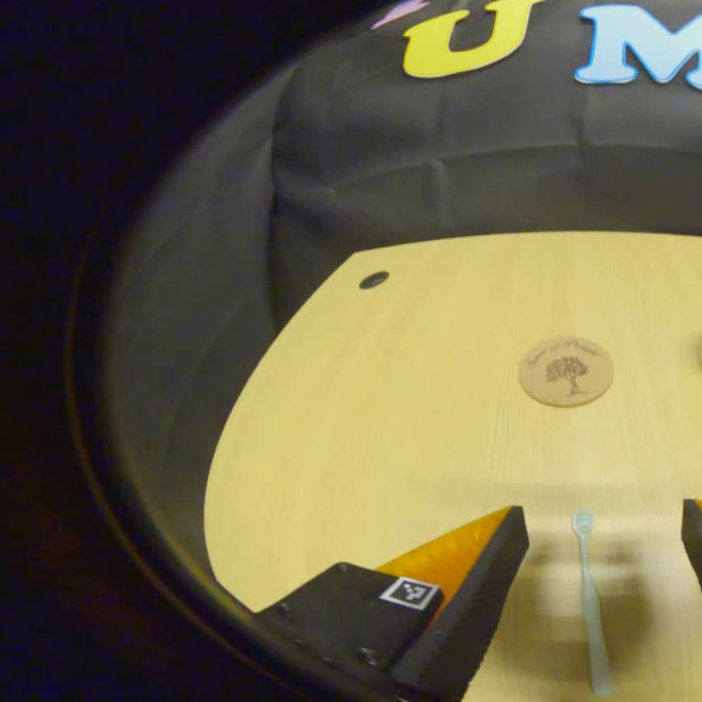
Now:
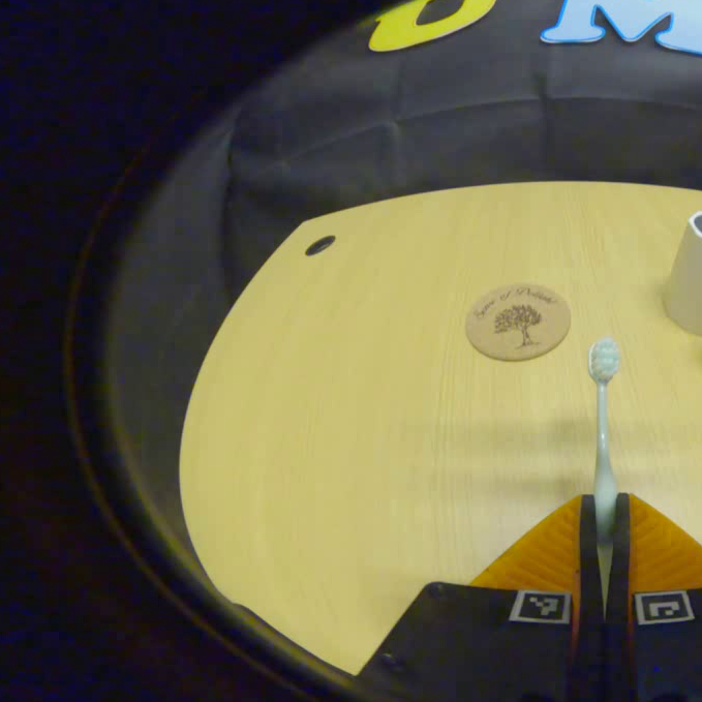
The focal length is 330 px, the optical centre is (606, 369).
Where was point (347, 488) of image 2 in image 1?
[398, 511]
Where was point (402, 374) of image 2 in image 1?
[458, 413]
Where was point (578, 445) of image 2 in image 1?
[617, 485]
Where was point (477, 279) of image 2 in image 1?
[527, 329]
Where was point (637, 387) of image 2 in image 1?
[672, 435]
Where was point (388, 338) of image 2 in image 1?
[443, 378]
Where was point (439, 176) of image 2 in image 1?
[487, 220]
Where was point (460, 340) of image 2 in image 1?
[513, 386]
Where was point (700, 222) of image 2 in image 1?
out of view
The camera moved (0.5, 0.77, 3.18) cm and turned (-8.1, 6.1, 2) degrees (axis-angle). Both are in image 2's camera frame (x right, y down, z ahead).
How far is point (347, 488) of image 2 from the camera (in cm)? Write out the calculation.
Match in image 1: (398, 511)
Lens distortion: too large to triangulate
Depth: about 18.1 cm
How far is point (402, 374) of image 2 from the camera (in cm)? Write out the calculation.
Match in image 1: (458, 413)
Lens distortion: too large to triangulate
Depth: about 24.8 cm
